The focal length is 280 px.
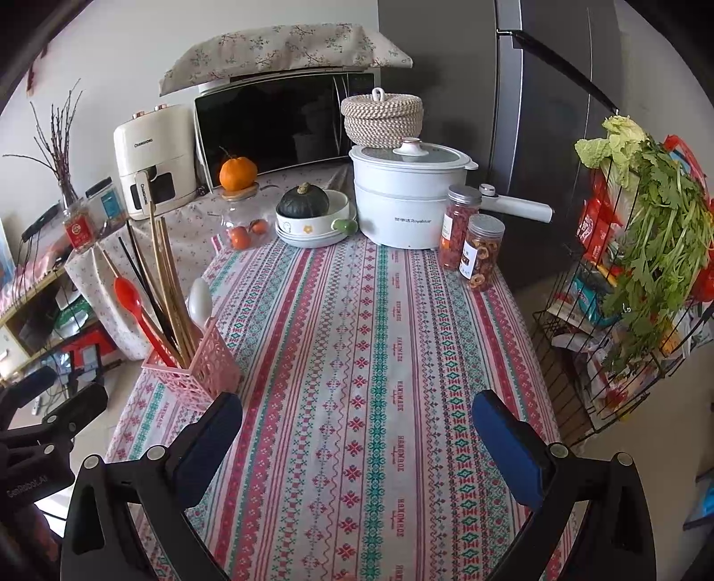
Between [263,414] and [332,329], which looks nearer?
[263,414]

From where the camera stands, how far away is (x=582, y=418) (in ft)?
1.179

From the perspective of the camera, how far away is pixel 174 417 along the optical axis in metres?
0.283

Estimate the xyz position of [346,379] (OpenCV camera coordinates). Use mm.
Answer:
(-15, 79, 328)

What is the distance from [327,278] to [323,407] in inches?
9.39

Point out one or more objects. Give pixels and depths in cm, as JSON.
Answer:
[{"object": "bench", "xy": [379, 358], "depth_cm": 35.0}]

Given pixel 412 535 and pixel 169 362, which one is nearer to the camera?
pixel 412 535

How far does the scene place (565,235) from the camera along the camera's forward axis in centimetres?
79.4

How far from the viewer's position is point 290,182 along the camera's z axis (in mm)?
662

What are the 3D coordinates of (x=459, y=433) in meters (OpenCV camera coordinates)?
(0.111, 0.130, 0.267)

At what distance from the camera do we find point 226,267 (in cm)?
50.6

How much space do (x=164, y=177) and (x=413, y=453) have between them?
77.4cm

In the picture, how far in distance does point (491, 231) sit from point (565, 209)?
65.2 cm

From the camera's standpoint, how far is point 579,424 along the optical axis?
366mm

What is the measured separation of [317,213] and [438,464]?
45.8 cm

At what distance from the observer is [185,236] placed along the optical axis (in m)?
0.618

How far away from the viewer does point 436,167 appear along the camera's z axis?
379mm

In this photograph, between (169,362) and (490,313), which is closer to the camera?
(169,362)
